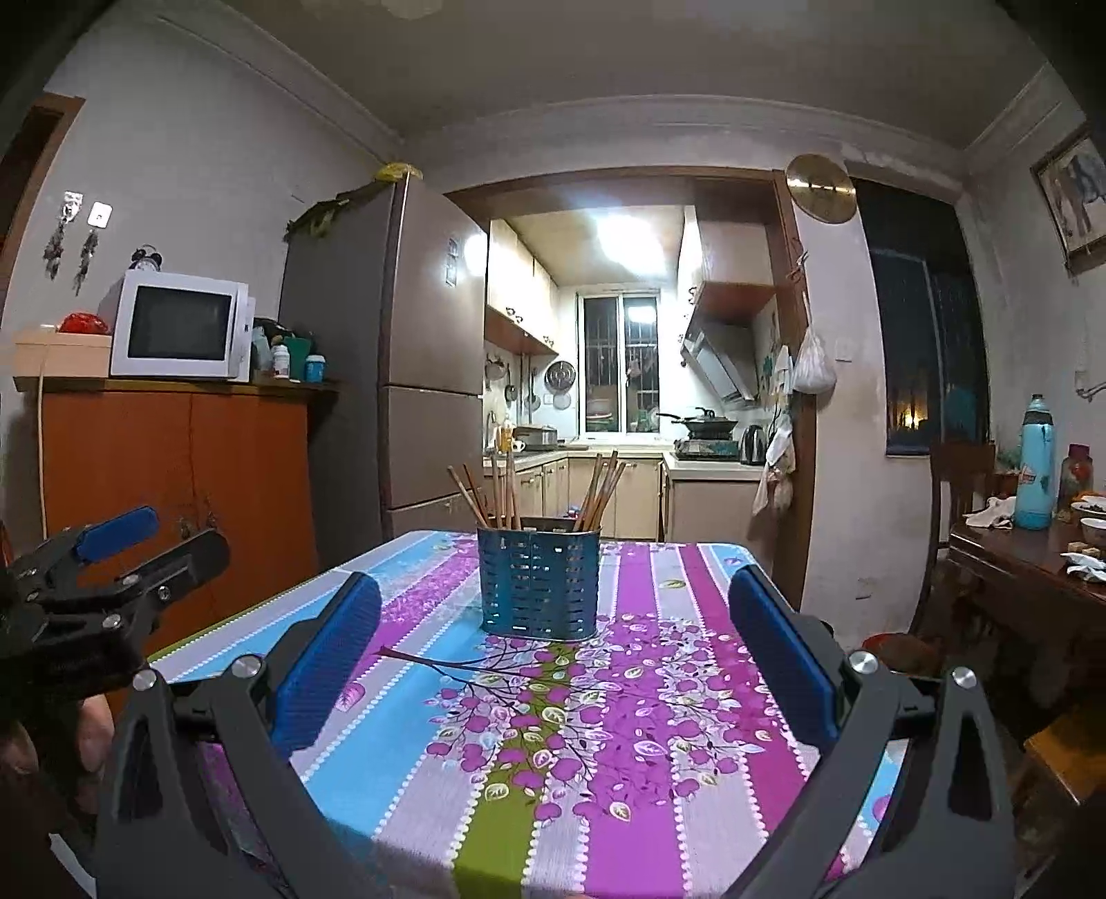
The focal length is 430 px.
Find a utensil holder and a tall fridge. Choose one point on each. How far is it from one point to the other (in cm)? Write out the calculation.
Utensil holder: at (539, 579), depth ≈ 47.4 cm
Tall fridge: at (386, 292), depth ≈ 107.8 cm
Gap across the image ≈ 76.7 cm
Depth gap = 107.8 − 47.4 = 60.4 cm
Distance = √(gap across the image² + depth gap²) = √(76.7² + 60.4²) = 97.6 cm
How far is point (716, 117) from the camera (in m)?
1.365
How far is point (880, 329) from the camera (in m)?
1.314
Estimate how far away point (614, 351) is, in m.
3.845
